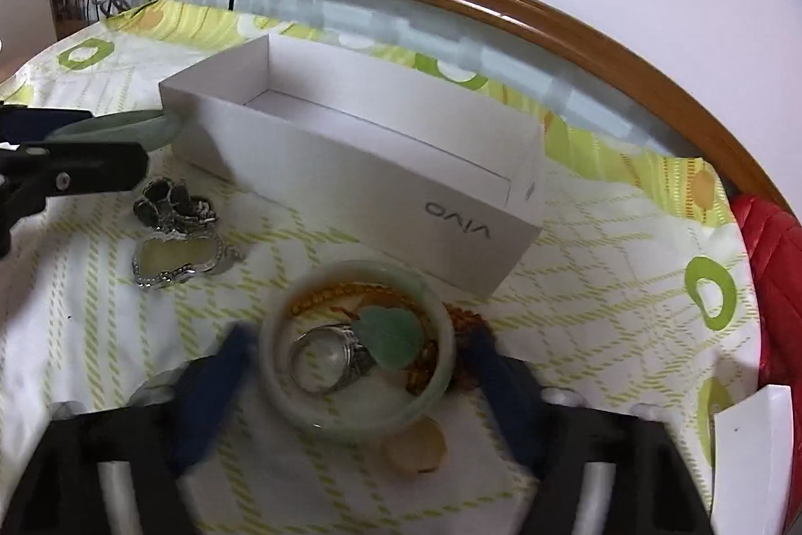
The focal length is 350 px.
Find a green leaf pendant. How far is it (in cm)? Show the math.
Location: (394, 336)
Endpoints: (369, 306), (414, 360)
Size in the image = √((414 - 369)² + (360 - 306)²) = 70 px
True size ≈ 2.5 cm
Distance from the camera = focal length × true size / size in the image = 350 × 2.5 / 70 = 12.5 cm
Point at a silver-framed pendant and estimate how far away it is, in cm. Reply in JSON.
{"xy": [175, 260], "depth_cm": 13.2}
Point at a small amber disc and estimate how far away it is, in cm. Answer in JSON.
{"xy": [417, 451], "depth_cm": 9.6}
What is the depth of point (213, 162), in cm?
15.8
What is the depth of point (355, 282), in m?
0.132
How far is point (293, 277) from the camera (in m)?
0.137
